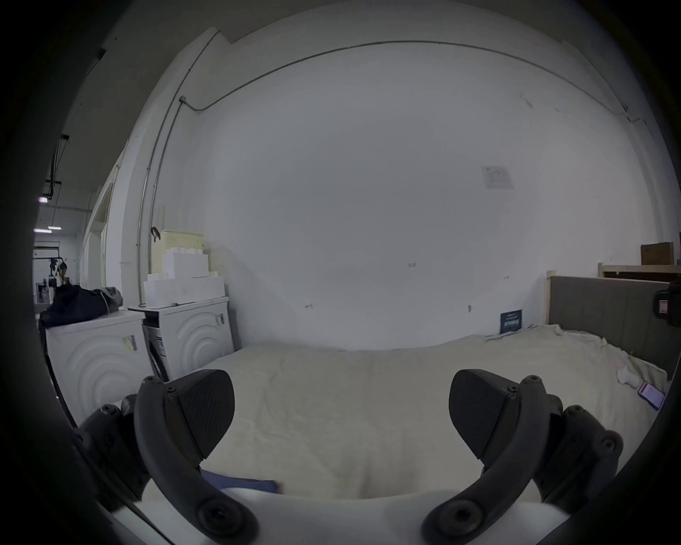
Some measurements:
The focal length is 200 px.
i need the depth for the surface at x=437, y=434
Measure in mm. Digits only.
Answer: 371
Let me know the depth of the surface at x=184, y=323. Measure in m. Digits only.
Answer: 0.885
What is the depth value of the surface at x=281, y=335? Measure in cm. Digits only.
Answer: 129.8
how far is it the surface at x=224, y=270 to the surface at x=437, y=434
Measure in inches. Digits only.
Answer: 64.3
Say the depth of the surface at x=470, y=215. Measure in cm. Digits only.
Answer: 100.4
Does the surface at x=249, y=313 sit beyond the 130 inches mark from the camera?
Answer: No
